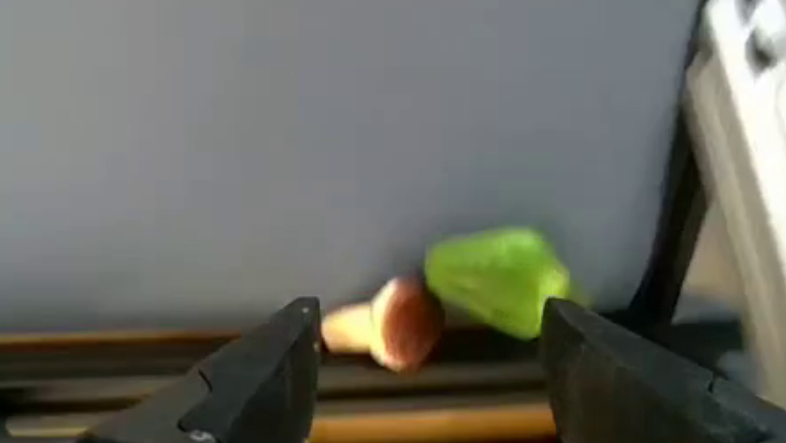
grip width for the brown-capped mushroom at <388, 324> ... 2 centimeters
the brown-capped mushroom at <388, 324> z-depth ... 17 centimeters
